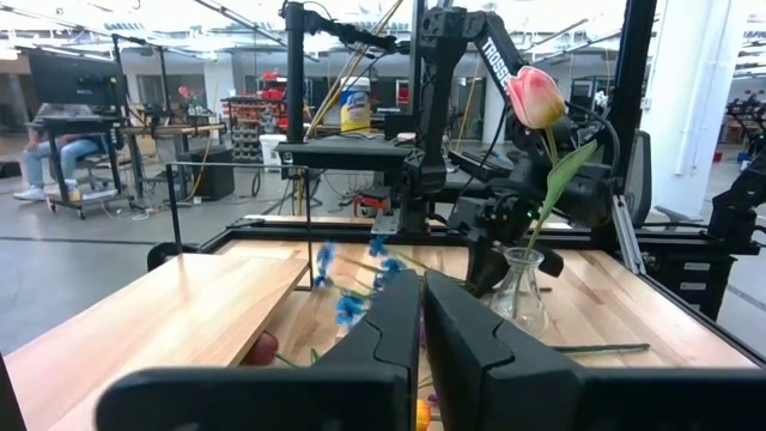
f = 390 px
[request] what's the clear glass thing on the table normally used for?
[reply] holding cut flowers in water
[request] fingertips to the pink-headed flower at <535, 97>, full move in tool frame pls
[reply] To land the fingertips on the pink-headed flower at <535, 97>, translate the gripper 0.167 m to the right, 0.035 m up and 0.389 m forward.
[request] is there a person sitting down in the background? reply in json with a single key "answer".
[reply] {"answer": "yes"}
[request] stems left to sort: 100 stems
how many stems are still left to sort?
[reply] 100 stems
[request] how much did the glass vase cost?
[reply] i can't tell the vase's price from a photo.
